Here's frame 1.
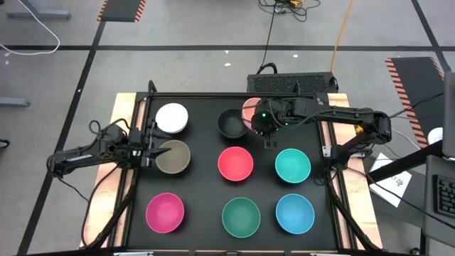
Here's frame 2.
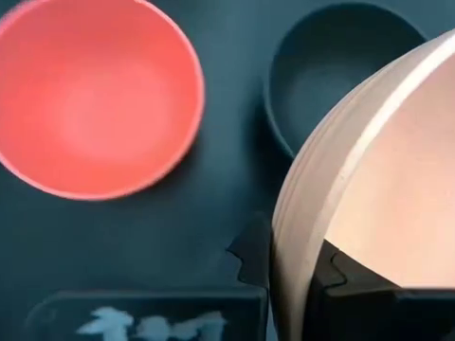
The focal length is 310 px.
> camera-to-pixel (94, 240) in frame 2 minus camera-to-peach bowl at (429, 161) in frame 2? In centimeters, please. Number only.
15.2
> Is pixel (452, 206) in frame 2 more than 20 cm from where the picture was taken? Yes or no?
No.
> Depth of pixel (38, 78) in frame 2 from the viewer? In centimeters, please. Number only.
23.8
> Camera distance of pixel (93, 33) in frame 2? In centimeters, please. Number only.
24.2
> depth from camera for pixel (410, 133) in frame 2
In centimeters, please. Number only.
11.1
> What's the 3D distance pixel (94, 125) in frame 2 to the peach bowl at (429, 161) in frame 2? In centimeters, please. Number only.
24.4
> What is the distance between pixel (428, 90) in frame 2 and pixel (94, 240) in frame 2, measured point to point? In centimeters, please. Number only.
26.5
